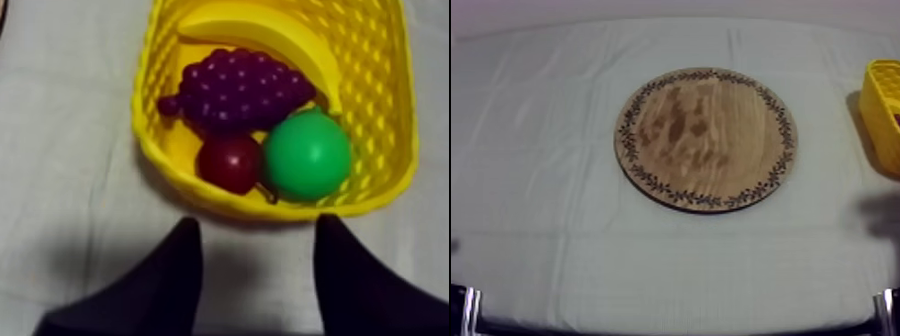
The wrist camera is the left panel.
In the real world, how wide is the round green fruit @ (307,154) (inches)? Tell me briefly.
In reality, the round green fruit @ (307,154) is 2.5 inches wide.

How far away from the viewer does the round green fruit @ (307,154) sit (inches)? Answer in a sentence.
The round green fruit @ (307,154) appears at a camera distance of 11.6 inches.

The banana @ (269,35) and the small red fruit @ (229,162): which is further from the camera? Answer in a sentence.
In this photo, of the banana @ (269,35) and the small red fruit @ (229,162), the more distant one is the banana.

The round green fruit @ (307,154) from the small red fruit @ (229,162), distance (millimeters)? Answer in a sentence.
The distance of the round green fruit @ (307,154) from the small red fruit @ (229,162) is about 54 millimeters.

